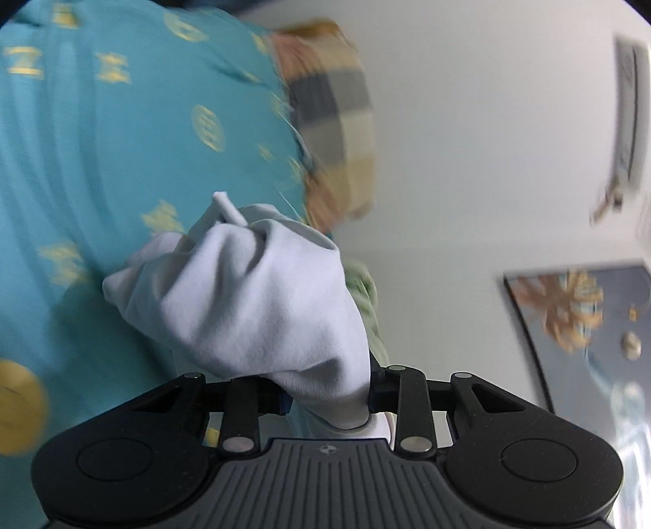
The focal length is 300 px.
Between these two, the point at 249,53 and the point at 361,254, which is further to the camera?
the point at 361,254

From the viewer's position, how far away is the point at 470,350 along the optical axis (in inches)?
39.96

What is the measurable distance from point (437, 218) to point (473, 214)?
0.192 meters

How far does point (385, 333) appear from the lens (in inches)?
46.16

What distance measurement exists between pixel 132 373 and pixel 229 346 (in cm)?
22.5

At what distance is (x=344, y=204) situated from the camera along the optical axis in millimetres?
1058

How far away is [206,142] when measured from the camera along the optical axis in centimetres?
40.0

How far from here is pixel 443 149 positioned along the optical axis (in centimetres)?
115.1

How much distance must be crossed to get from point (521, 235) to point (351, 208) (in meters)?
0.986

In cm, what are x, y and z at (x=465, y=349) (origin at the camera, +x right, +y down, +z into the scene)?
(50.7, 24.2, 102.6)

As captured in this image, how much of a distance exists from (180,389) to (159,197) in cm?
30.0

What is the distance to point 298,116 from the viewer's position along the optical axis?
2.605ft

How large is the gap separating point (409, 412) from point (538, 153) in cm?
153.5

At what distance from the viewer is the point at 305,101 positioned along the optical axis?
781 mm

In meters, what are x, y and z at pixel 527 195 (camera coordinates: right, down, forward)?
(0.989, -0.436, 1.224)

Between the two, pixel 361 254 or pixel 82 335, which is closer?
pixel 82 335

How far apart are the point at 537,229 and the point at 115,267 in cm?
173.3

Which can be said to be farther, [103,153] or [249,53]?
[249,53]

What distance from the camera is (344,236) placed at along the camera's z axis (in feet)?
4.921

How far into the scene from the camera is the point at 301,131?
32.38 inches

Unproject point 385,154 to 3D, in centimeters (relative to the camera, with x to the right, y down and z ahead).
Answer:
(23.9, -55.0, 119.0)

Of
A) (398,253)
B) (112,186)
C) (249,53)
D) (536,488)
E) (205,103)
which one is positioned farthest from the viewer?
(398,253)

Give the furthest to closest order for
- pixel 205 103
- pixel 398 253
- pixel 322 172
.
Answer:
1. pixel 398 253
2. pixel 322 172
3. pixel 205 103
